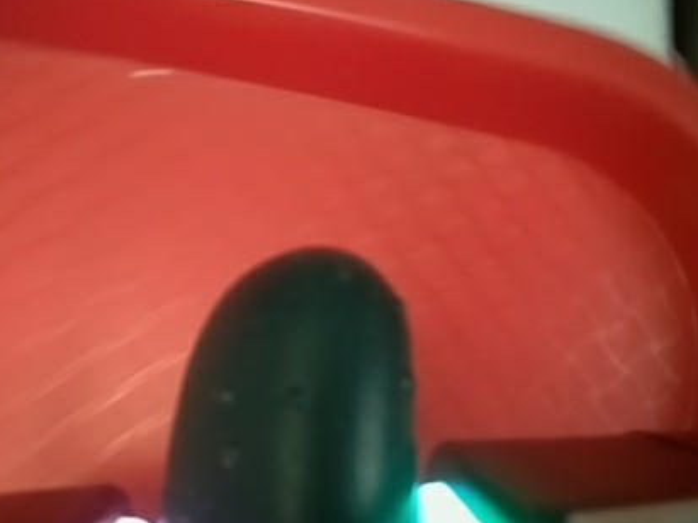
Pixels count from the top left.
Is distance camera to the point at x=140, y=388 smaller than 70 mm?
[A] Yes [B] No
[B] No

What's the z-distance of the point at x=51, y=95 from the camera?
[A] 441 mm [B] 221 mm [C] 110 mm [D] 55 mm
[C] 110 mm

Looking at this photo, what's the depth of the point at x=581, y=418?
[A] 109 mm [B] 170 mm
[A] 109 mm

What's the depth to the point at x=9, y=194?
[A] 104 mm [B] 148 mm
[A] 104 mm

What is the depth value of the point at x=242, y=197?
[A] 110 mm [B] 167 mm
[A] 110 mm

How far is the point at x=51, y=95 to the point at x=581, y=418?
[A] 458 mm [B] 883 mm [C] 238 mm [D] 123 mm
[D] 123 mm

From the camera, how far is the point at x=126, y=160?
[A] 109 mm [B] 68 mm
[A] 109 mm

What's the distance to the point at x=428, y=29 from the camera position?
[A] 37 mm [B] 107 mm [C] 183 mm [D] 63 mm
[B] 107 mm

